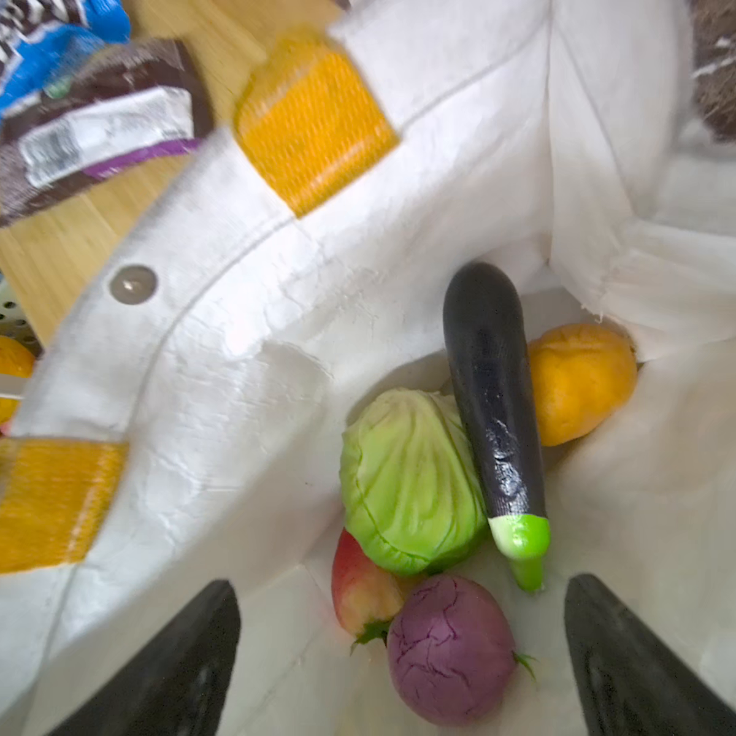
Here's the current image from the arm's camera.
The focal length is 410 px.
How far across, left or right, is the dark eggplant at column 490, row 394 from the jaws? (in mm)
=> Right: 46 mm
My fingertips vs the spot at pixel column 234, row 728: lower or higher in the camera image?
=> Higher
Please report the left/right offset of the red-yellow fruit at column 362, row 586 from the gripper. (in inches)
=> Left: 0.8 in
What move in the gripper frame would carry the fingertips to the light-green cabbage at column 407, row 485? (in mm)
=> Right: 5 mm, down: 54 mm, forward: 95 mm
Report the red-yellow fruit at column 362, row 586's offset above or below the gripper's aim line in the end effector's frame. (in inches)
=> Down: 5.2 in
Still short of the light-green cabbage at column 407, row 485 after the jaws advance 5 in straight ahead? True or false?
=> False
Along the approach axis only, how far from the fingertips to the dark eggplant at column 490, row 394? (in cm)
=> 11.6 cm
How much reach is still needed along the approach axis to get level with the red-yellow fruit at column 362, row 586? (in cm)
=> 10.1 cm
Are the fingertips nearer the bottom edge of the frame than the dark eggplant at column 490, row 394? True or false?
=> True
